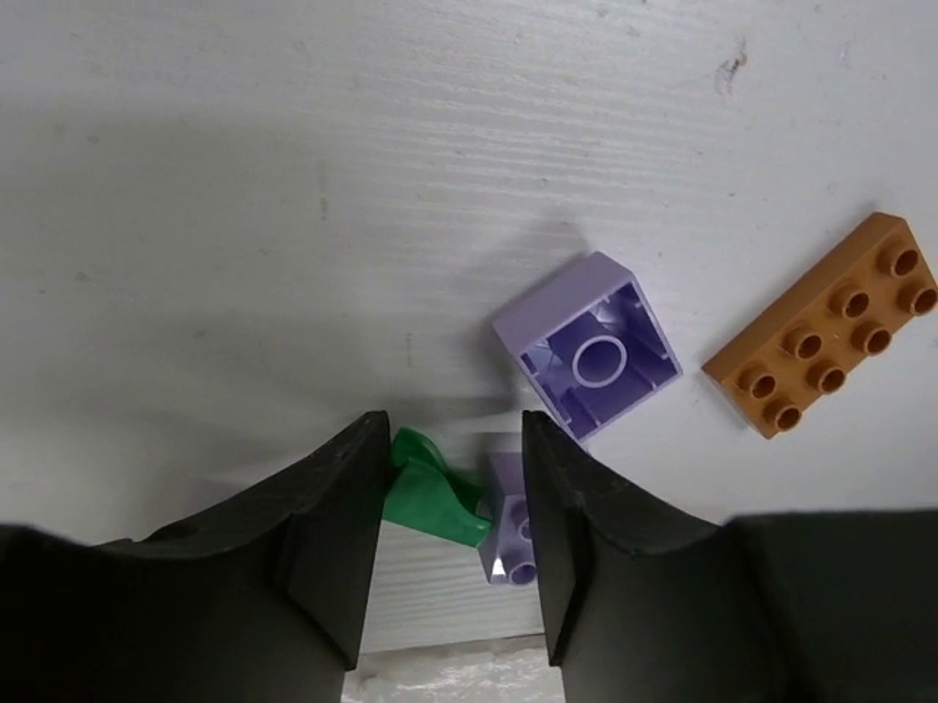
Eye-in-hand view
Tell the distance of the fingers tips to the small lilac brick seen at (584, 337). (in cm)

4.3

